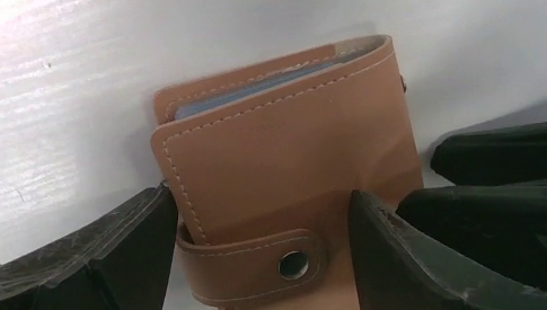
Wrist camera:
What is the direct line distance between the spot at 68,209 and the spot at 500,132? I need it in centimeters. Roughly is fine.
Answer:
14cm
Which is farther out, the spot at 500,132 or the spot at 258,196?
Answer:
The spot at 500,132
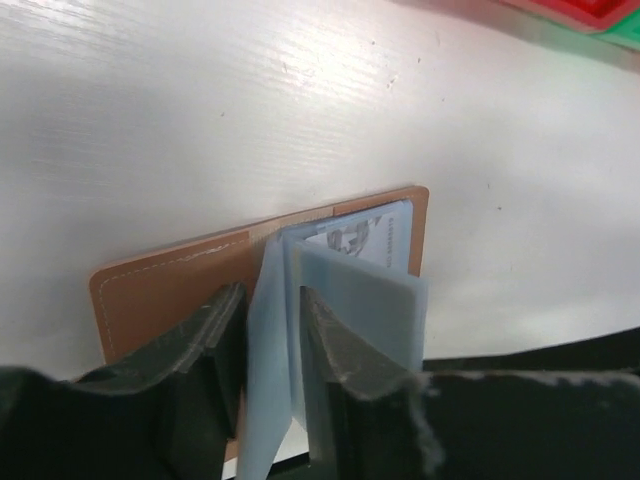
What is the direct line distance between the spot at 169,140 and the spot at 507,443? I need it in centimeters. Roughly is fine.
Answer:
13cm
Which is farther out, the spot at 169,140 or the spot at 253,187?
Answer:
The spot at 253,187
